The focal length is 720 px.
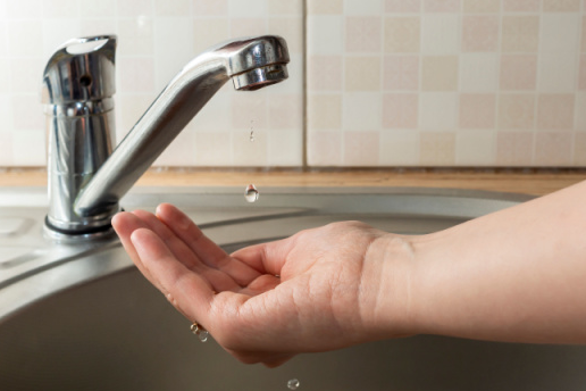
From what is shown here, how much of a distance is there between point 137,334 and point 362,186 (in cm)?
37

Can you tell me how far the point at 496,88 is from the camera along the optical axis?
3.27ft

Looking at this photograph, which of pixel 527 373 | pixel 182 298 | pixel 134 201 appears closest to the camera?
pixel 182 298

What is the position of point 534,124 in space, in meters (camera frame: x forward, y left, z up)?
(1.00, -0.34, 0.10)

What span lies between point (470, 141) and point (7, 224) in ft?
2.01

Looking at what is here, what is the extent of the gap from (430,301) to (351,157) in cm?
58

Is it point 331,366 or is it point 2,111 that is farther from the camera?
point 2,111

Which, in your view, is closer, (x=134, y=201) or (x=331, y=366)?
(x=331, y=366)

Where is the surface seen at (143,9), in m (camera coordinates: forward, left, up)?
(1.01, 0.21, 0.26)

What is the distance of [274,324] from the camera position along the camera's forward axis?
19.6 inches

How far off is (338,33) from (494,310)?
2.06 ft

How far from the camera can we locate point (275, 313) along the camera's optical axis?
0.50m

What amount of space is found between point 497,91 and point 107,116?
1.80ft

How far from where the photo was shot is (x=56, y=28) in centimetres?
102

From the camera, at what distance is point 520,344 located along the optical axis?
73 cm

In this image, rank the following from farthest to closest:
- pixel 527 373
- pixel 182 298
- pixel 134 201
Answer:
pixel 134 201, pixel 527 373, pixel 182 298

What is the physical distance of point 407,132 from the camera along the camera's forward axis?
102cm

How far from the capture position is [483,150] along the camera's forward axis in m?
1.02

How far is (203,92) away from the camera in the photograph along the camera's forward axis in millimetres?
610

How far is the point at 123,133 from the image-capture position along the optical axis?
104 cm

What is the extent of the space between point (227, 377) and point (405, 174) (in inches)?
16.6

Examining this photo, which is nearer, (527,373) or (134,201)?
(527,373)

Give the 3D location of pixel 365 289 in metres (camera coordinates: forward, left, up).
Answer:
(0.50, -0.05, -0.07)
